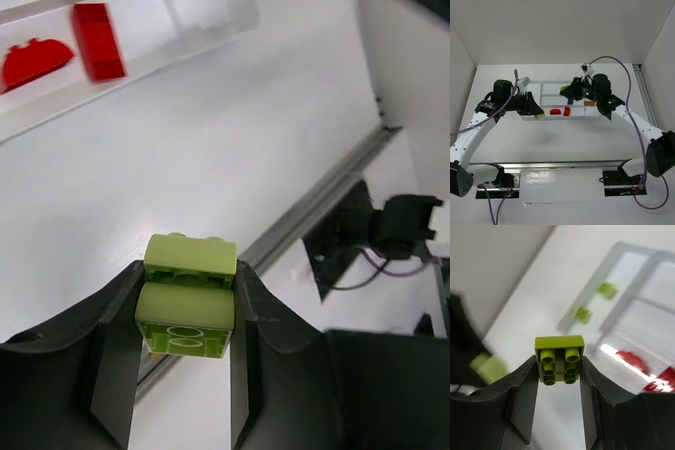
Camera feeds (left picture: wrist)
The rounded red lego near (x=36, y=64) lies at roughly 0.271 m from the camera.
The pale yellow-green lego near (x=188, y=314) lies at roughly 0.118 m from the camera.
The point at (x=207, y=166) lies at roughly 0.434 m from the camera.
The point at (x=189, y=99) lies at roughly 0.411 m from the camera.
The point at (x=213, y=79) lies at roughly 0.434 m from the camera.
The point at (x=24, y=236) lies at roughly 0.302 m from the camera.
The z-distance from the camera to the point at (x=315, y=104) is 0.571 m.
